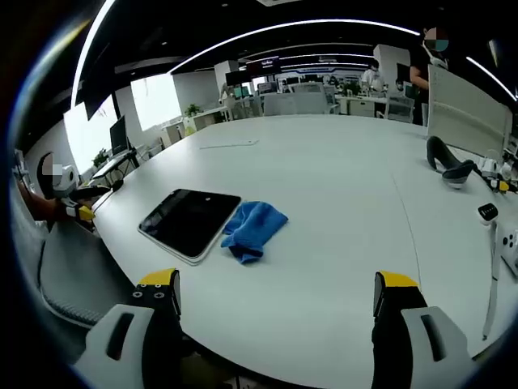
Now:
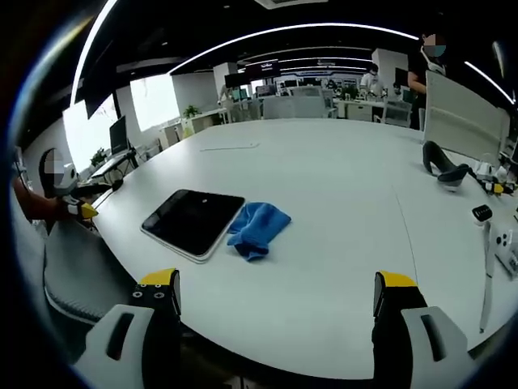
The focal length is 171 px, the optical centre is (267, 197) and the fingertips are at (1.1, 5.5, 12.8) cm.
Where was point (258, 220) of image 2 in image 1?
[253, 220]
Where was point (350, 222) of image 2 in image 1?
[349, 220]
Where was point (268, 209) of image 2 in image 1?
[263, 208]
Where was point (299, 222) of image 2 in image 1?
[296, 221]
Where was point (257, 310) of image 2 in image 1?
[251, 315]
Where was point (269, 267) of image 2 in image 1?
[265, 269]
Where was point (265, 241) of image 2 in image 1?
[260, 242]
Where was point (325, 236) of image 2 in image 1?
[324, 236]
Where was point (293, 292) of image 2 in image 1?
[288, 297]
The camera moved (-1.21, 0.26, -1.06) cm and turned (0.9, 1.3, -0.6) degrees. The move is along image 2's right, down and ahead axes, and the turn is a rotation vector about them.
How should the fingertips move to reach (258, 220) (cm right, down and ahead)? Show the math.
In image 1: (253, 220)
Lens distortion: small
Without the rotation = (253, 220) rotated by (-0.9, -1.3, 0.6) degrees = (249, 223)
Shift in x = 249 - 258 = -9 px, too small to triangulate
Depth by eye: about 26.3 cm
Right of the camera = (x - centre x) * depth / focal length = (258 - 267) * 26.3 / 171 = -1.4 cm
Down from the camera = (y - centre y) * depth / focal length = (220 - 197) * 26.3 / 171 = 3.5 cm
From the fingertips = (right, down, depth) - fingertips = (-1.4, 3.5, 26.3) - (1.1, 5.5, 12.8) = (-2.5, -2.0, 13.5) cm
Between the fingers? no
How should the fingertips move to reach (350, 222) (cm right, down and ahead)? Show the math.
In image 1: (349, 220)
Lens distortion: small
Without the rotation = (349, 220) rotated by (-0.9, -1.3, 0.6) degrees = (344, 223)
Shift in x = 344 - 350 = -6 px, too small to triangulate
Depth by eye: about 25.7 cm
Right of the camera: about 13.6 cm
Down from the camera: about 4.2 cm
From the fingertips = (right, down, depth) - fingertips = (13.6, 4.2, 25.7) - (1.1, 5.5, 12.8) = (12.5, -1.3, 12.9) cm
Between the fingers? no
